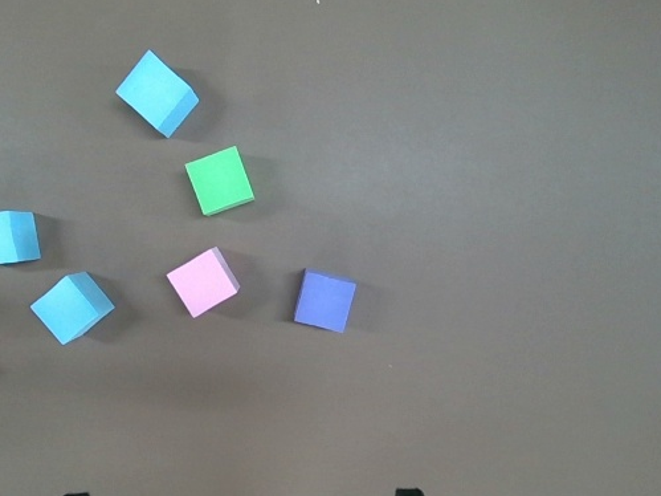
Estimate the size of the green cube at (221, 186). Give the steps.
Actual size ≈ 6.3 cm
Edges: (210, 155), (230, 209)
Size in pixels = √((230 − 210)² + (209 − 155)²) = 58 px
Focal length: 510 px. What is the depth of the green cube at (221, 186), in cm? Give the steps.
Depth = focal length × actual size / size in pixels = 510 × 6.3 / 58 = 55.4 cm
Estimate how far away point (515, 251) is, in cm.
64.0
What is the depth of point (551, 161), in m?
0.621
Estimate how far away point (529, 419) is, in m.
0.676
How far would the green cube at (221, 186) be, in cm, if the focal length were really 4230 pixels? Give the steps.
Depth = focal length × actual size / size in pixels = 4230 × 6.3 / 58 = 459.5 cm
